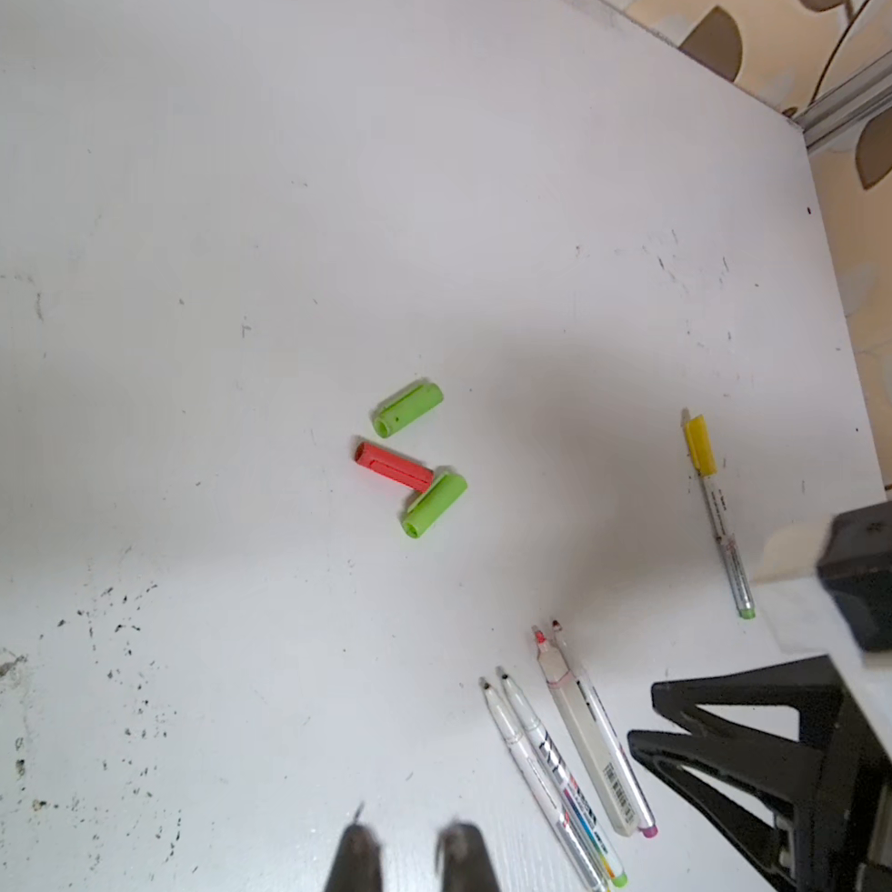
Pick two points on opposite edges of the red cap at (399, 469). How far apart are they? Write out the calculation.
Real size ≈ 4.1 cm
Edge pixels: (356, 450), (431, 483)
Size in pixels = √((431 - 356)² + (483 - 450)²) = 82 px
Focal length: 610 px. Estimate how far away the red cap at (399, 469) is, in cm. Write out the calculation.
Distance from the camera = focal length · real size / size in pixels = 610 · 4.1 / 82 = 30.5 cm
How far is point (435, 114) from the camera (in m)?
0.366
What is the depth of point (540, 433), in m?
0.362
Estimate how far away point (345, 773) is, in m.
0.261
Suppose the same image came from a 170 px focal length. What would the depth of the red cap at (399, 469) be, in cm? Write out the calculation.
Distance from the camera = focal length · real size / size in pixels = 170 · 4.1 / 82 = 8.5 cm
